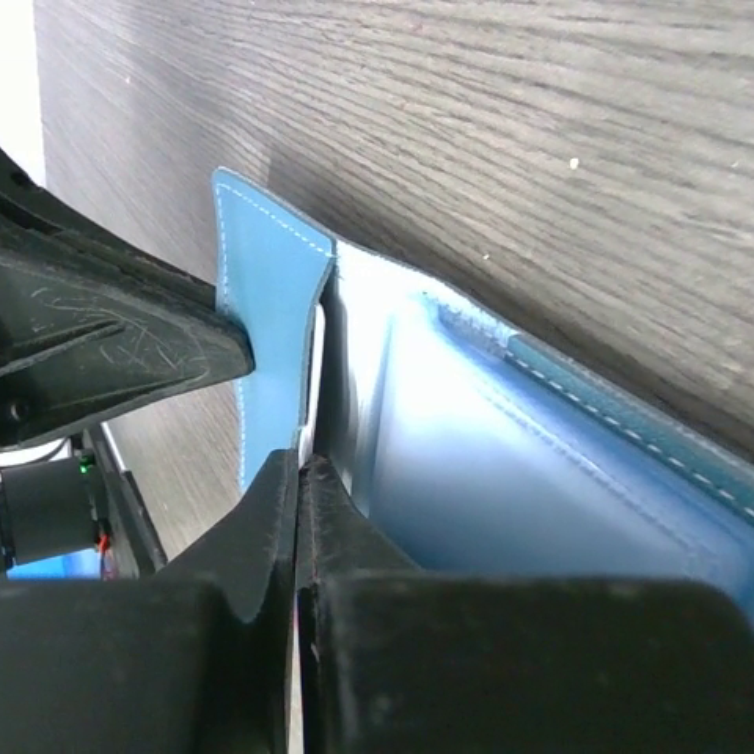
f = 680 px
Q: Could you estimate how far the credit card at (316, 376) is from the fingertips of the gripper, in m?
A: It measures 0.02 m.
